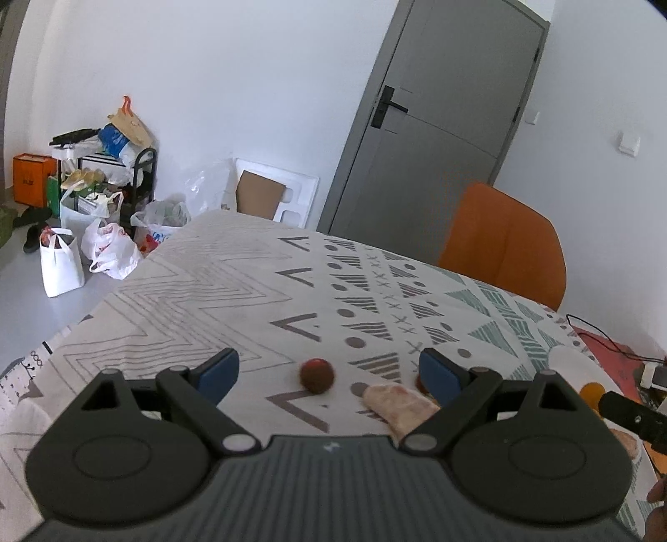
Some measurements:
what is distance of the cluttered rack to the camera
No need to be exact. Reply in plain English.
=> Close to 1.25m.
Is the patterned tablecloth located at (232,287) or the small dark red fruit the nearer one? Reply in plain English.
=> The nearer one is the small dark red fruit.
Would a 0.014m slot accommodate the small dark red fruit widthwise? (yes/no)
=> no
